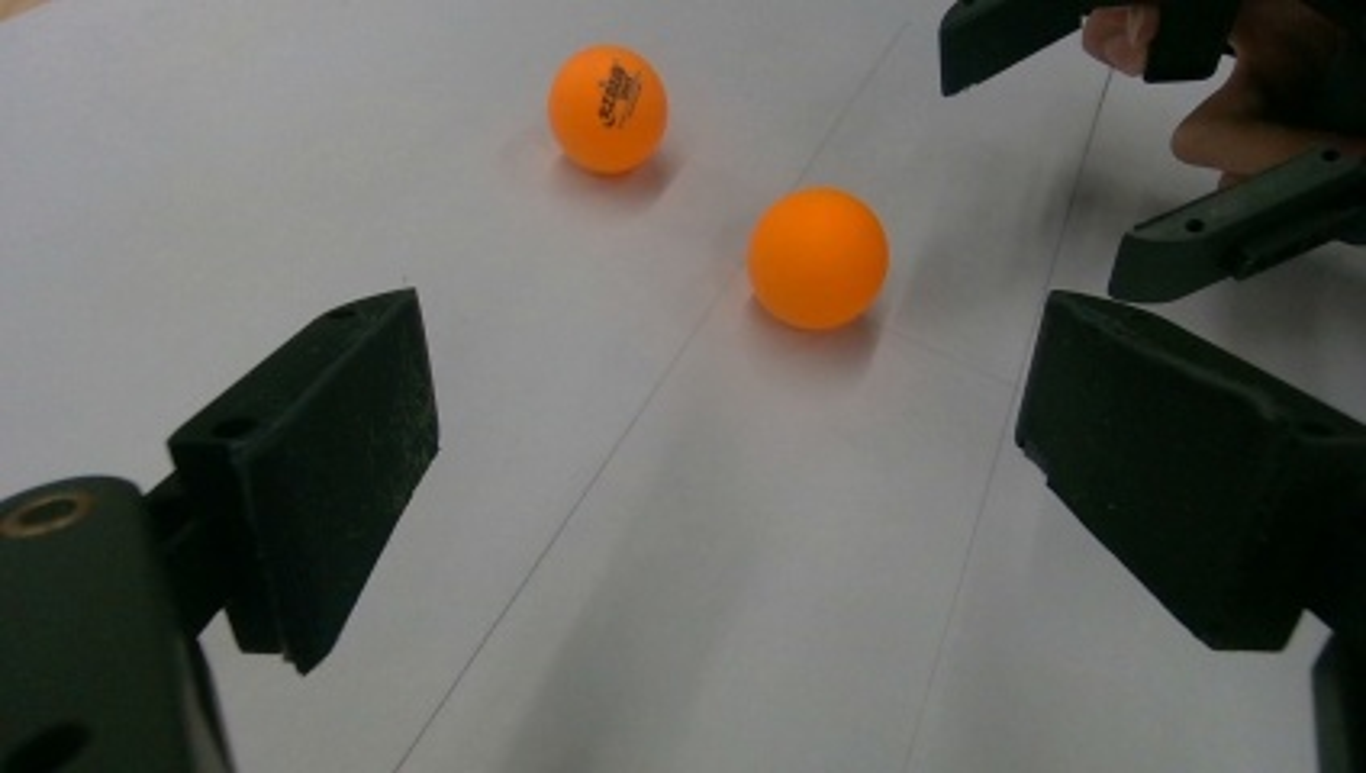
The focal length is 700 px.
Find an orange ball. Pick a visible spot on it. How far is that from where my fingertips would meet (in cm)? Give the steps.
Where the fingertips would meet: at (713, 356), depth ≈ 10.8 cm
Orange ball: at (610, 101), depth ≈ 21.7 cm
Ahead = object depth - fingertip depth = 21.7 - 10.8 = 10.9 cm
Right of the fingertips ≈ -2.7 cm
Down from the fingertips ≈ -8.4 cm
Total distance = √(ahead² + right² + down²) = √(10.9² + (-2.7)² + (-8.4)²) = 14.0 cm
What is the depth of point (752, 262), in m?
0.198
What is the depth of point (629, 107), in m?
0.219
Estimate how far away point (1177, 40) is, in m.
0.194
